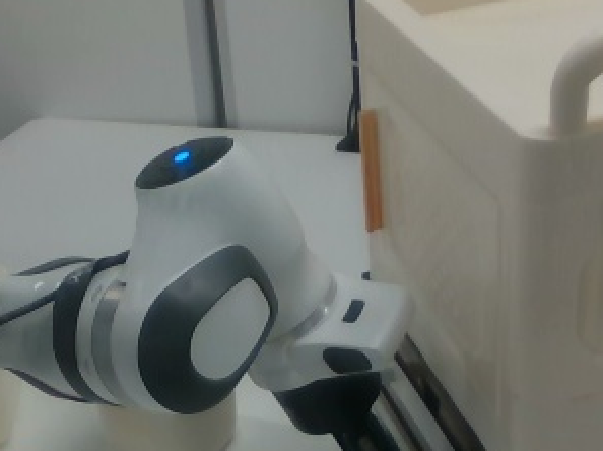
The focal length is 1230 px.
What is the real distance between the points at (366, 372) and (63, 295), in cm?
22.6
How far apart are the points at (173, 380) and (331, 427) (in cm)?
17.7
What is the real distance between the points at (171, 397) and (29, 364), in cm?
11.7
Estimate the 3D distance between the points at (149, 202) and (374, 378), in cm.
22.3
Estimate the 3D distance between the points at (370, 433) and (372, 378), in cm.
4.0
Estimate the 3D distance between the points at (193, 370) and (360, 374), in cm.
17.1
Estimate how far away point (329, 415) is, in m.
0.88
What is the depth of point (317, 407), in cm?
87.1
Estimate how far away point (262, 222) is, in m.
0.78
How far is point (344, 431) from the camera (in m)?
0.88
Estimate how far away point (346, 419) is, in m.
0.88
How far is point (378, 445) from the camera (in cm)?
89.2
